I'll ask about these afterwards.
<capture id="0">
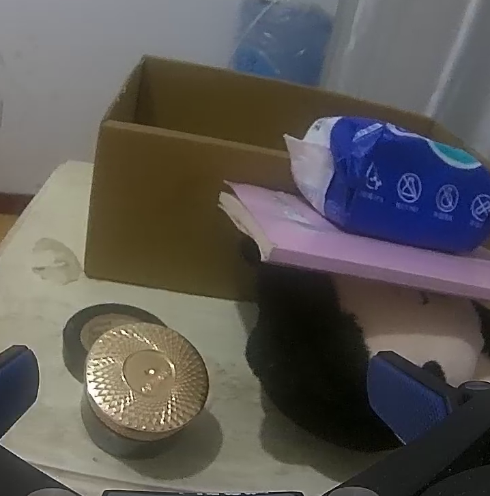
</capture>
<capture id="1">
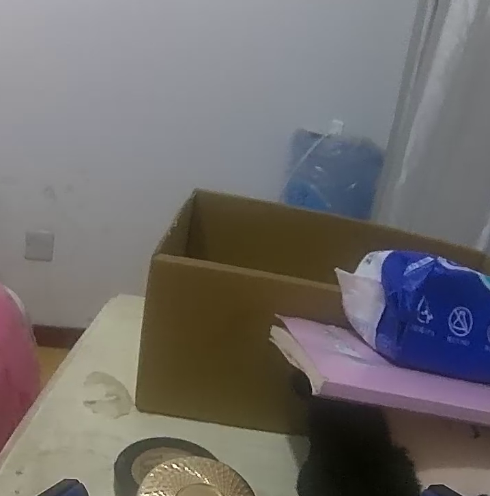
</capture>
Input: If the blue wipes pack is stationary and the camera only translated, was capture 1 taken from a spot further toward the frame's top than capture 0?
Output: Yes
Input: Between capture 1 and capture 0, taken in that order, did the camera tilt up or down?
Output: Down
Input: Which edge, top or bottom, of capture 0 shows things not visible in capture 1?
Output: Bottom
